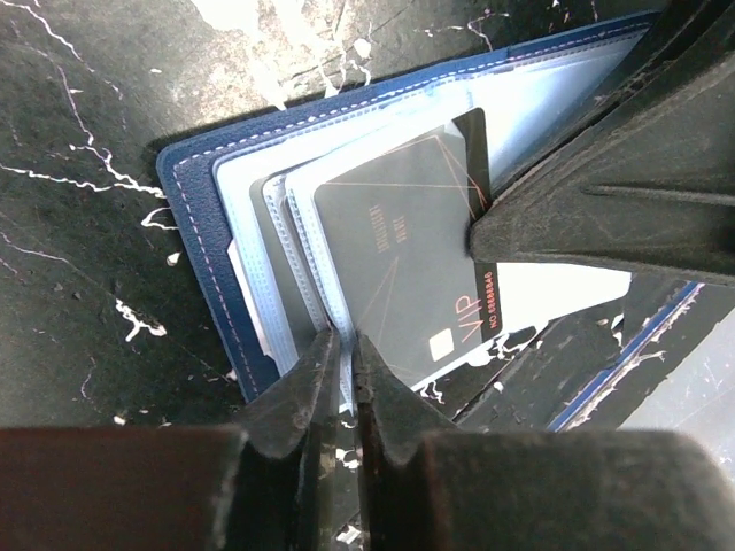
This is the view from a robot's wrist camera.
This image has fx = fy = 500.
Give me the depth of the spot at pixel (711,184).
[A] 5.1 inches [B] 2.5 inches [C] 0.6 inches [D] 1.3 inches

[A] 5.1 inches

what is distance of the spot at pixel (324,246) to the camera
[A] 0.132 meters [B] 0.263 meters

[A] 0.132 meters

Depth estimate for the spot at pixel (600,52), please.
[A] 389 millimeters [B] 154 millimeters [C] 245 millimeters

[B] 154 millimeters

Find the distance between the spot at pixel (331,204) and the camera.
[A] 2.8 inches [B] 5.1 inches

[B] 5.1 inches

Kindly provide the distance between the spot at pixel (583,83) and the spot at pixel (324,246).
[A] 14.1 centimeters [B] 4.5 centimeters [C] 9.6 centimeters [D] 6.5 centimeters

[C] 9.6 centimeters

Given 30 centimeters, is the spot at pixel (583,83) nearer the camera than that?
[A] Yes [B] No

[A] Yes

